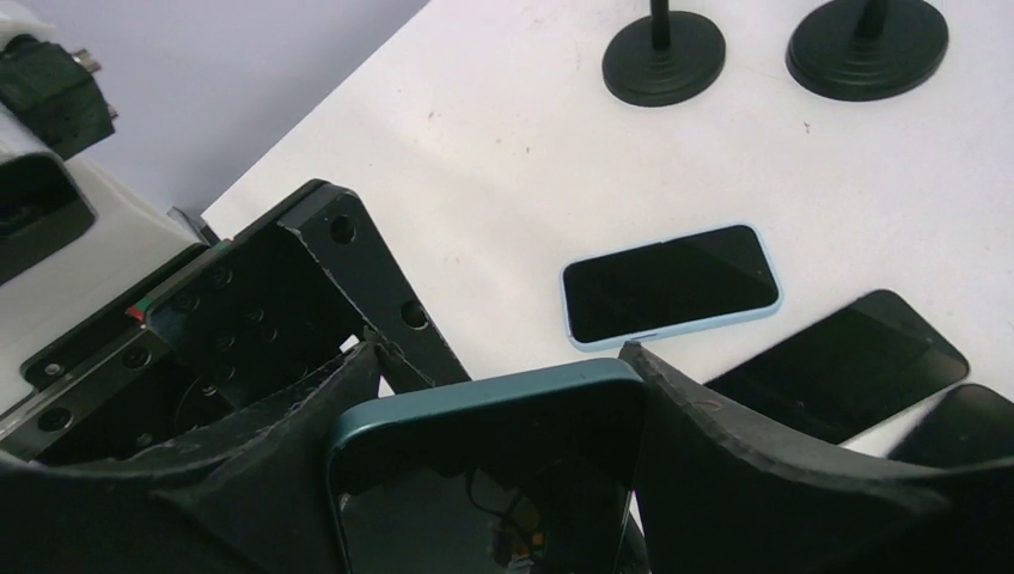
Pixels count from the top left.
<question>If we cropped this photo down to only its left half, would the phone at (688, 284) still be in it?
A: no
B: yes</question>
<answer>A</answer>
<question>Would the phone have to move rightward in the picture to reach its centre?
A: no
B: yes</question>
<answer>A</answer>
